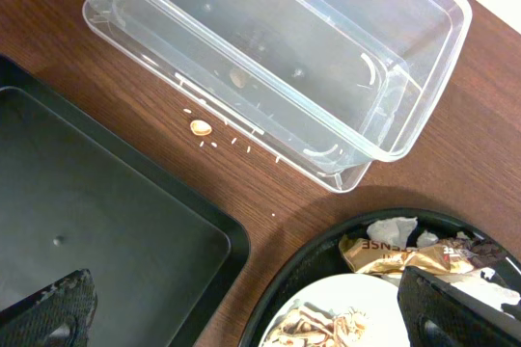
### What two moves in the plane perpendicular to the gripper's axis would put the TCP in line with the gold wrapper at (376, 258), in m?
right by 0.110 metres / down by 0.113 metres

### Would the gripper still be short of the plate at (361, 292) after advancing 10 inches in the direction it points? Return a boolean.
false

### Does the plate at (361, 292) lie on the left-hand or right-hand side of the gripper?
right

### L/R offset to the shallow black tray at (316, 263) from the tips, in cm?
right by 6.4 centimetres

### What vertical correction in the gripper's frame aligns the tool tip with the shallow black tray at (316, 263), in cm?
down by 13.6 centimetres

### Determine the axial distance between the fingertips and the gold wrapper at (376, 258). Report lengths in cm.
around 14.0 centimetres

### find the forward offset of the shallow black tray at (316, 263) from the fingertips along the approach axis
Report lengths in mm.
around 161 millimetres

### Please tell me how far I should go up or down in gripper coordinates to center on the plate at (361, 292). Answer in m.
down by 0.150 metres

